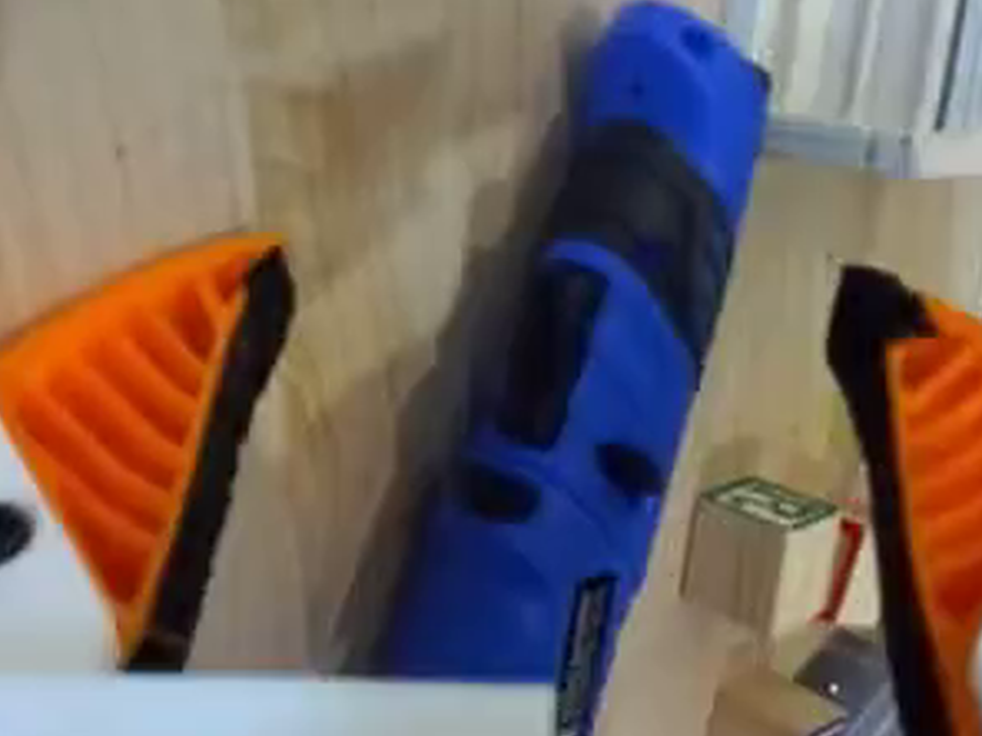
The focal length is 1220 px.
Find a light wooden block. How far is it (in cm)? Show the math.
Position in the image: (761, 555)
Endpoints: (691, 532), (832, 581)
Apparent size = √((832 − 691)² + (581 − 532)²) = 149 px
Real size ≈ 4.0 cm
Depth = focal length × real size ÷ apparent size = 1220 × 4.0 ÷ 149 = 32.8 cm
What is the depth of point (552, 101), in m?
0.252
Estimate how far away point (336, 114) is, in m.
0.211
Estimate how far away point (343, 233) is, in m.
0.217
